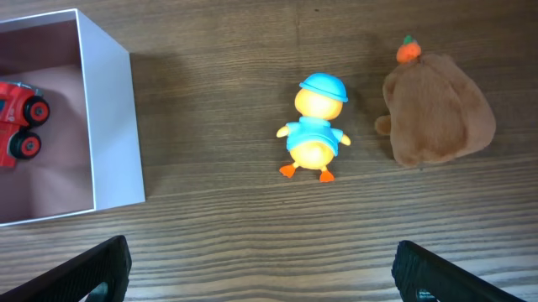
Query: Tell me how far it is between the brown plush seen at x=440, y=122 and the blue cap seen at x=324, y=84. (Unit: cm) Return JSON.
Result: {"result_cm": 11.2}
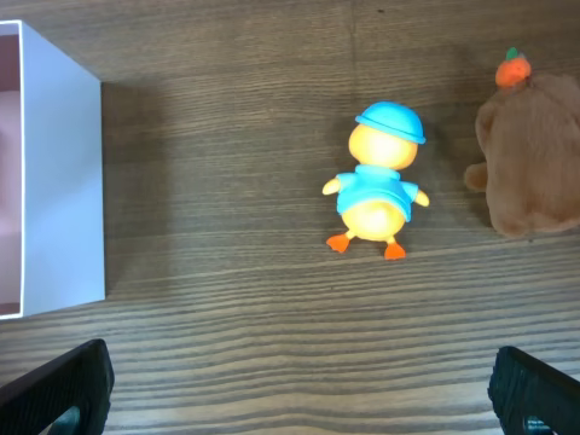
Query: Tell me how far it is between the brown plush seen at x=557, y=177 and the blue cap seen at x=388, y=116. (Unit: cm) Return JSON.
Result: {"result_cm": 11.5}
